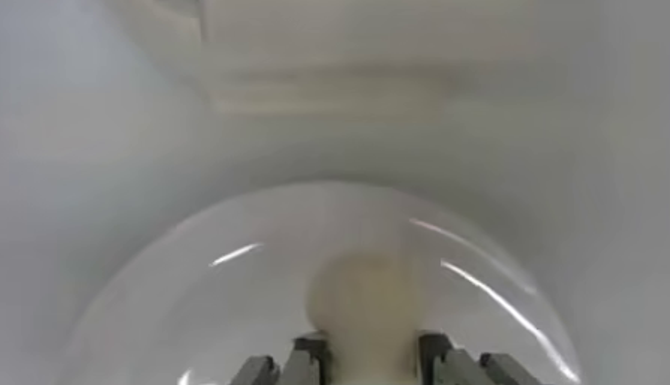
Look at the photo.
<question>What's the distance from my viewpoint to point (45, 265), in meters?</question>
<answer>0.277 meters</answer>
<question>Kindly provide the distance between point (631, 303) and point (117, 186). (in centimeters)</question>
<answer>30.9 centimeters</answer>
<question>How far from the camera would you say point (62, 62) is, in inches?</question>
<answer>11.4 inches</answer>
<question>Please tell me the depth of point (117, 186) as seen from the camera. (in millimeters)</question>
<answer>283 millimeters</answer>
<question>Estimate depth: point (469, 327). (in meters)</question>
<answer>0.278 meters</answer>
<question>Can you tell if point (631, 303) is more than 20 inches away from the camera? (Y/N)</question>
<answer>N</answer>
